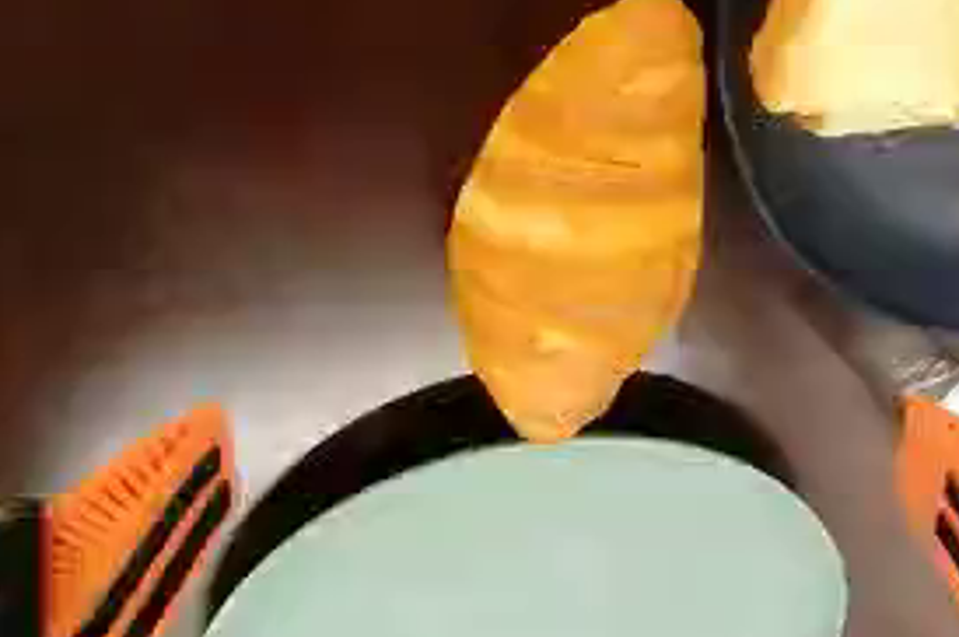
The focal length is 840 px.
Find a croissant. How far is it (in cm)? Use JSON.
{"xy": [579, 201], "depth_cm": 20.9}
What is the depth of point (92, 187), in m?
0.221
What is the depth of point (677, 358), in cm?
29.1
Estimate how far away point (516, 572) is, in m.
0.314
